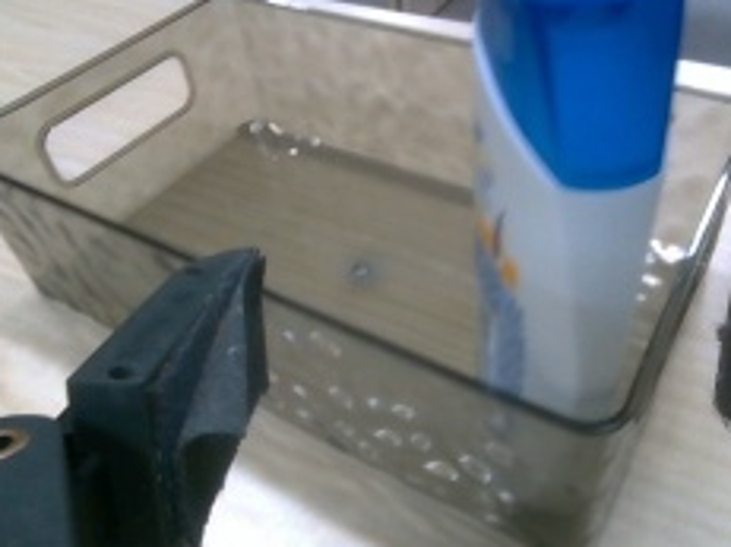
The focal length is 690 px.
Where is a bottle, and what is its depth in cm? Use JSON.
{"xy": [568, 150], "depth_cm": 11.8}
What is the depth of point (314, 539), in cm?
21.6
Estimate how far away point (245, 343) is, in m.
0.092
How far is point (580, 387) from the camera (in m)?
0.150
